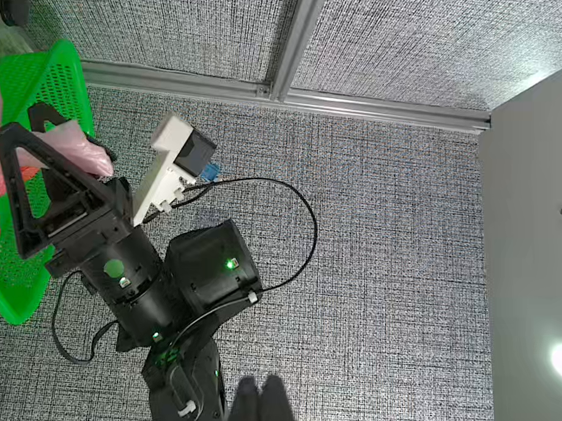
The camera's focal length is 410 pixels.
Is it the point at (474, 36) or the point at (443, 220) that's farther from the camera? -> point at (443, 220)
Estimate how far the point at (249, 390) lies from the point at (443, 220) in the physical scene. Answer in inches. Digits only. -> 34.8
How far does the point at (5, 41) sit from the point at (417, 168) (inches)? Digits only. -> 31.7
Give me the range from the camera to the point at (5, 41). Answer in inches. Digits only. -> 22.8
How far from the camera would you say the point at (417, 168) is (inches)? Digits only. -> 35.8
From the camera, how far is the point at (249, 390) (inches)? Digits only. -> 3.5
